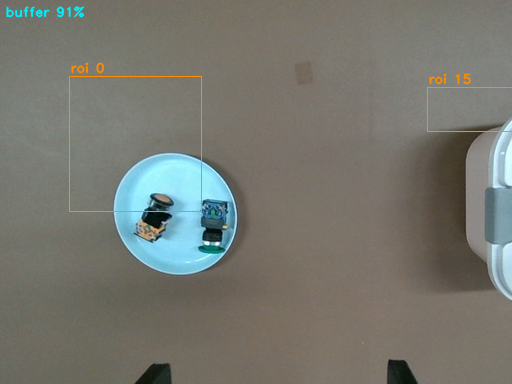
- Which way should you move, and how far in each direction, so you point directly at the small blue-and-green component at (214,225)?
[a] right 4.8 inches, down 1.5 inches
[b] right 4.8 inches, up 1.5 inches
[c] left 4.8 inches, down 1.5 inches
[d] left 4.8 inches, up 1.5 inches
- [d] left 4.8 inches, up 1.5 inches
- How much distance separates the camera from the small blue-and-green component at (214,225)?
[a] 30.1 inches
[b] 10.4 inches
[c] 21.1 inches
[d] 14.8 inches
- [c] 21.1 inches
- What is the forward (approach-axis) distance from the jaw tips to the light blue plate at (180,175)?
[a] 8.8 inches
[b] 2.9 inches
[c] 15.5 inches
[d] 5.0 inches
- [c] 15.5 inches
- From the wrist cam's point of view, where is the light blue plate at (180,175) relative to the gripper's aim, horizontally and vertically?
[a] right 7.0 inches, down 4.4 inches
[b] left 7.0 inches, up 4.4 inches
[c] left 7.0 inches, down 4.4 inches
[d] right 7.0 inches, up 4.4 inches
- [b] left 7.0 inches, up 4.4 inches
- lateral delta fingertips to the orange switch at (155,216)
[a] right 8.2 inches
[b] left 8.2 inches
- [b] left 8.2 inches
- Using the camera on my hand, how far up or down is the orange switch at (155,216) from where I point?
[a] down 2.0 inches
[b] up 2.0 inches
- [b] up 2.0 inches
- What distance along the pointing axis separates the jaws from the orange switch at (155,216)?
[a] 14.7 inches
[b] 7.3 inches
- [a] 14.7 inches
